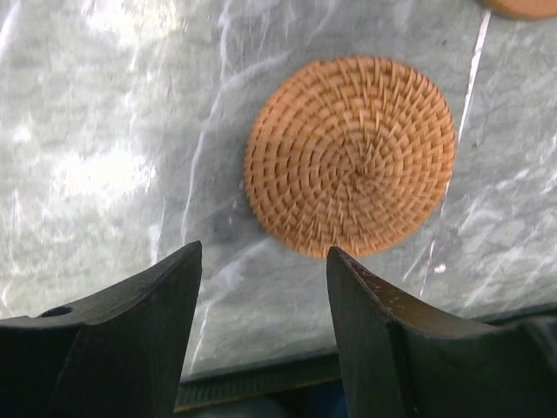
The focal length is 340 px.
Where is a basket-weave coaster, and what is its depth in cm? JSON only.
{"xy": [351, 150], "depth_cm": 15.2}
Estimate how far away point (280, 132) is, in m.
0.145
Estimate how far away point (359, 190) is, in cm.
16.0
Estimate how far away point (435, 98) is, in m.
0.148
